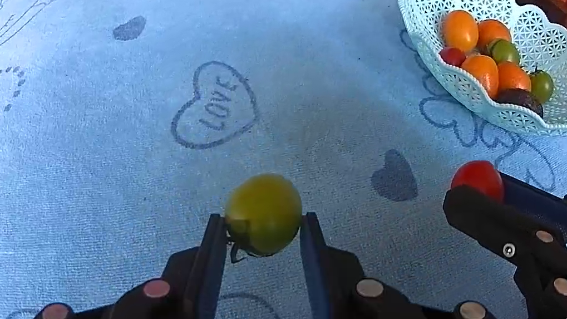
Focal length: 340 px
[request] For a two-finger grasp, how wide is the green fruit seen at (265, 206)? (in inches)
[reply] 1.1 in.
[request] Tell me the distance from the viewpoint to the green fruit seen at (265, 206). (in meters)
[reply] 0.114 m.
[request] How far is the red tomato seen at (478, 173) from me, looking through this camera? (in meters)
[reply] 0.125 m.
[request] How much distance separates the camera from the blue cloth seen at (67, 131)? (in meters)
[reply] 0.205 m.
